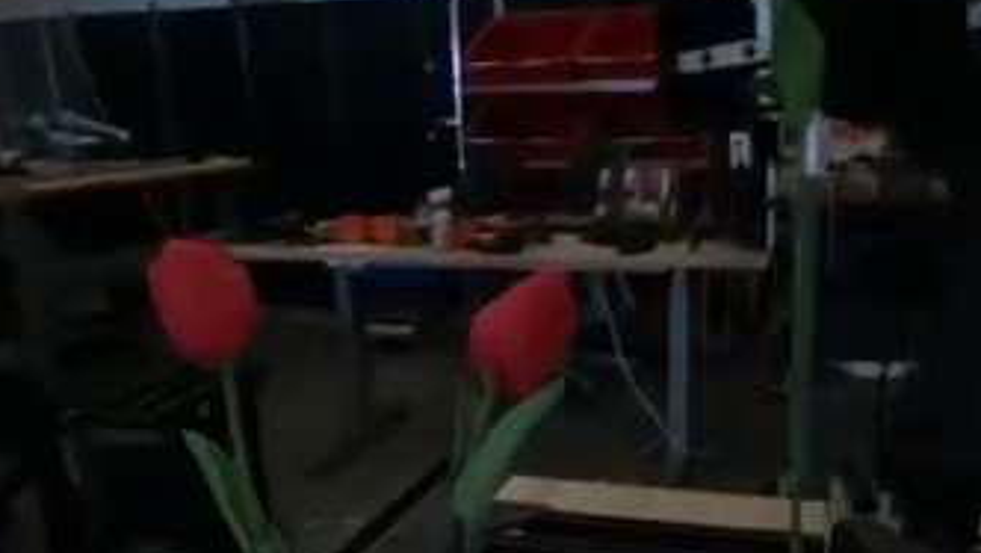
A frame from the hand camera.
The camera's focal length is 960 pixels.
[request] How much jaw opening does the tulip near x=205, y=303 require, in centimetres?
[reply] 3.5
